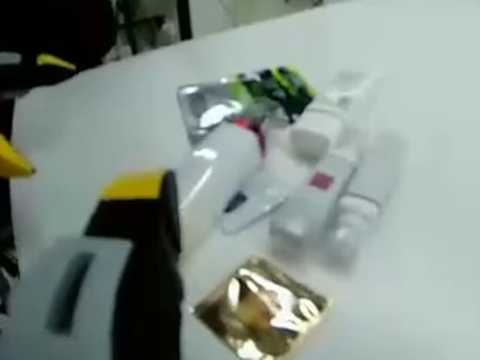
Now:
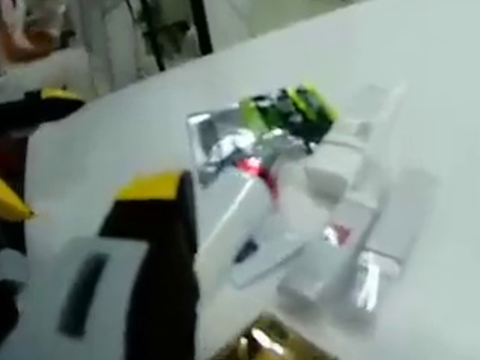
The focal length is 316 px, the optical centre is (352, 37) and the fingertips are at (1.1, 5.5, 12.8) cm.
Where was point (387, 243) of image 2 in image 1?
[366, 189]
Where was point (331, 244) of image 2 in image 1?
[316, 191]
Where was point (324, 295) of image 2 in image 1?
[309, 235]
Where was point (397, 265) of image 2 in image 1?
[376, 207]
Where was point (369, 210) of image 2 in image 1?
[350, 163]
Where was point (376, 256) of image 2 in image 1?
[357, 200]
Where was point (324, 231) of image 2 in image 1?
[308, 181]
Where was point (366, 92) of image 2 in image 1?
[345, 75]
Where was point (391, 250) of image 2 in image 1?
[371, 194]
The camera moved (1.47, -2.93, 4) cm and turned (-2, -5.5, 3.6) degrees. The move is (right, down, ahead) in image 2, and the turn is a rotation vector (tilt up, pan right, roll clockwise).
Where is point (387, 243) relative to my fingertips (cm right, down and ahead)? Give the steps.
Same point in image 1: (366, 189)
Lens distortion: too large to triangulate
Depth by eye ≈ 16.4 cm
Right of the camera ≈ 2.2 cm
Down from the camera ≈ 12.7 cm
Offset = (right, down, depth) - fingertips = (2.2, 12.7, 16.4) - (1.1, 5.5, 12.8) = (1.1, 7.2, 3.6) cm
Between the fingers? no
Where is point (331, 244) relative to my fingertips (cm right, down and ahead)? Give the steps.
Same point in image 1: (316, 191)
Lens distortion: too large to triangulate
Depth by eye ≈ 16.5 cm
Right of the camera ≈ -1.3 cm
Down from the camera ≈ 12.9 cm
Offset = (right, down, depth) - fingertips = (-1.3, 12.9, 16.5) - (1.1, 5.5, 12.8) = (-2.4, 7.4, 3.7) cm
Between the fingers? no
